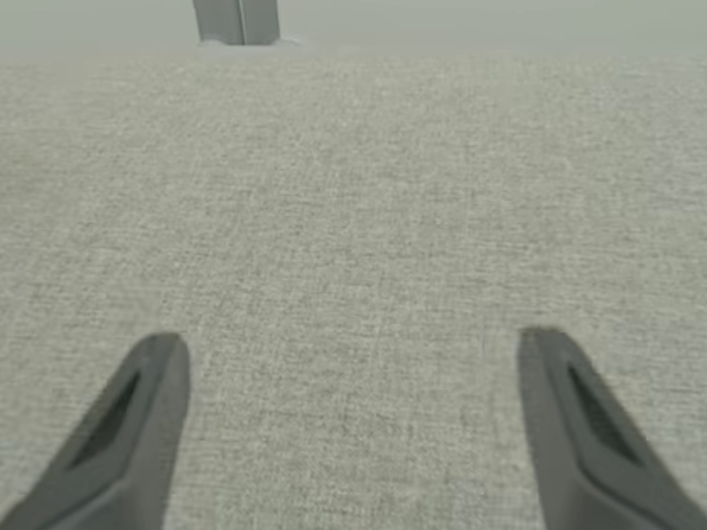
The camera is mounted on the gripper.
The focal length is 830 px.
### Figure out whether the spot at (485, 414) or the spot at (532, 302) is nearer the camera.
The spot at (485, 414), by the look of it.

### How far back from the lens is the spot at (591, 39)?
Depth: 671 mm.

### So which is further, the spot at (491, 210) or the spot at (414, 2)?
The spot at (414, 2), it's more distant.

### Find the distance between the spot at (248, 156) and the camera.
It's roughly 294 mm from the lens.

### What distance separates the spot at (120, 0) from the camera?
I'd estimate 708 mm.

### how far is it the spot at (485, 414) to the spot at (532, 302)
It's about 43 mm.

